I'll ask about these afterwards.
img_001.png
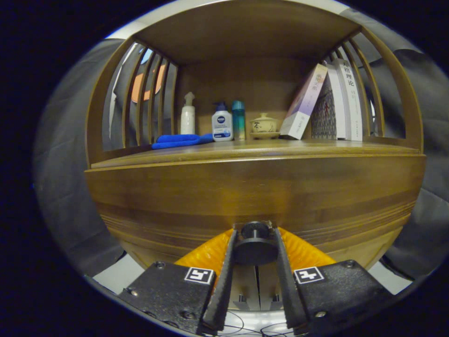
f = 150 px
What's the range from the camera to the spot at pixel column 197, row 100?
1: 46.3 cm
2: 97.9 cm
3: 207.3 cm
1
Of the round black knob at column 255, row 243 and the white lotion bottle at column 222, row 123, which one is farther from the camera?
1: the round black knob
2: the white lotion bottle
2
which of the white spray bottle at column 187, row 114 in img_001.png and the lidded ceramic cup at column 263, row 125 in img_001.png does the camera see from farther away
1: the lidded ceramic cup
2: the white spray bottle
2
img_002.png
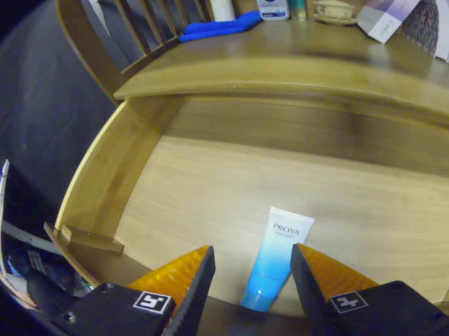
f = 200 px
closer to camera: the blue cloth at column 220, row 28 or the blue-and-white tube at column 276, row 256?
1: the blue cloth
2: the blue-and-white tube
2
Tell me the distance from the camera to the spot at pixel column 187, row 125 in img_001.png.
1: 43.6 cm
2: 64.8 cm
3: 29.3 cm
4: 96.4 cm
1
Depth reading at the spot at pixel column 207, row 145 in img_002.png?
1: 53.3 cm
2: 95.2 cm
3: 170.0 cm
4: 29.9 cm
4
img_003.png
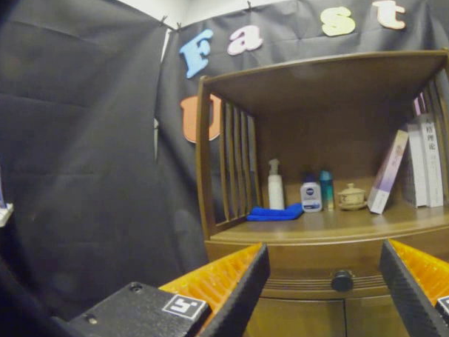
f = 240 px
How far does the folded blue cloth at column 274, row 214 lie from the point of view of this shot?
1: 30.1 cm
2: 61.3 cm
2
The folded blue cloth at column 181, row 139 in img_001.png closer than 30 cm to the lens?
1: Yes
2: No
2
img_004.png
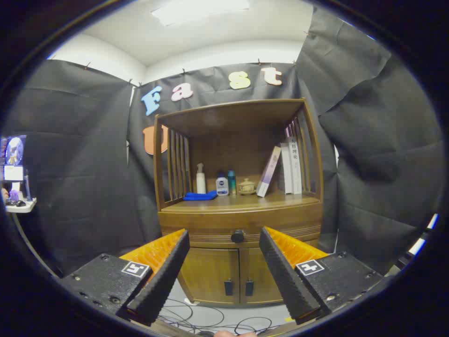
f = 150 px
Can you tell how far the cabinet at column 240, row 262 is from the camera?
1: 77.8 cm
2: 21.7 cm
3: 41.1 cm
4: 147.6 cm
3
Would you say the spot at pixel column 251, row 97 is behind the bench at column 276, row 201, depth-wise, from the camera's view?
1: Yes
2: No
1
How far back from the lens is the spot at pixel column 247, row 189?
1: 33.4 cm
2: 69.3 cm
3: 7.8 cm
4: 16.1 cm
2
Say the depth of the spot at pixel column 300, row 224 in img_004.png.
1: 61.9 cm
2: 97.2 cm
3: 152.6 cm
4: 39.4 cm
4
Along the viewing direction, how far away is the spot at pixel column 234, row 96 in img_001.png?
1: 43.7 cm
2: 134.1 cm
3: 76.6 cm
1
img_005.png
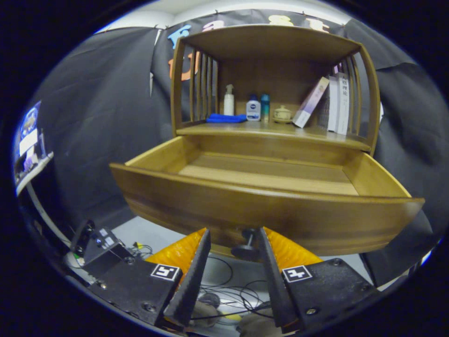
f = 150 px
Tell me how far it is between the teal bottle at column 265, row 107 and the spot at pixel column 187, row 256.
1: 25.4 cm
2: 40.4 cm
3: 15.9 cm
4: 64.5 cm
4
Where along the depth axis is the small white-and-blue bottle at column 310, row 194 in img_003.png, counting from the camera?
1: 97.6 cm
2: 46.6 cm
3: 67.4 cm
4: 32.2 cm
3
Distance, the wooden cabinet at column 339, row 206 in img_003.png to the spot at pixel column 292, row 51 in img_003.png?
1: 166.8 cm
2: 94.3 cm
2
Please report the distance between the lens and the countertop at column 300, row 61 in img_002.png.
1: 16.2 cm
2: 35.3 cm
1
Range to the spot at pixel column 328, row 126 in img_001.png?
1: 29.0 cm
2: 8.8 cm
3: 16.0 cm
1
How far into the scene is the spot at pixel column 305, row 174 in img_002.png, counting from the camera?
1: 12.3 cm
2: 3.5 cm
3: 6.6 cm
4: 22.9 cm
4
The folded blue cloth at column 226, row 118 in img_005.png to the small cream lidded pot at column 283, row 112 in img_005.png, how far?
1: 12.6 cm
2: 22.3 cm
2
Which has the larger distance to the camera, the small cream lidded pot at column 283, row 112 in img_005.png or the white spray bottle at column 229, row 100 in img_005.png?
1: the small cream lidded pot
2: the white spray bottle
2
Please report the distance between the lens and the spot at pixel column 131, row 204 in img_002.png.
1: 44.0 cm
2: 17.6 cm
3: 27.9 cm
3
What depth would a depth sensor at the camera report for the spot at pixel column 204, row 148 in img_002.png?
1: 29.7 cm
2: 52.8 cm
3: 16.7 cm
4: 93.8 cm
1
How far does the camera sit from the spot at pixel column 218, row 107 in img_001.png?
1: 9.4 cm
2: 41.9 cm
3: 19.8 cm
2
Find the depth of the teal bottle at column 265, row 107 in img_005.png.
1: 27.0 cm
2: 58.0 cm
2
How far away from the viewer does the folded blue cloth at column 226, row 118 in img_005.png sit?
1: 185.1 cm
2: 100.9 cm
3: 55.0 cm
3
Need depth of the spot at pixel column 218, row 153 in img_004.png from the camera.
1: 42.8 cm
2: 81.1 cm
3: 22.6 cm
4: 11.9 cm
2
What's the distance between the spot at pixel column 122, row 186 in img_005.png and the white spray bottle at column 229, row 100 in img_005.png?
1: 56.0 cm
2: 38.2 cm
1
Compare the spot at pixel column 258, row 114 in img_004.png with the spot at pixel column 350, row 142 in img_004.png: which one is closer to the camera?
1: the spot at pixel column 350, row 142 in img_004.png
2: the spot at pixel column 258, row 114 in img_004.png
2
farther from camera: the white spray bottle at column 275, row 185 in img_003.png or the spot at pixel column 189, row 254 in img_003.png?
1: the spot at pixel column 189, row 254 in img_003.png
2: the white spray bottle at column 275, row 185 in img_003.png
1
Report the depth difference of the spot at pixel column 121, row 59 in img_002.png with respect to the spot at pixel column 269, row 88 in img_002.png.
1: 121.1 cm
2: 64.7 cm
2
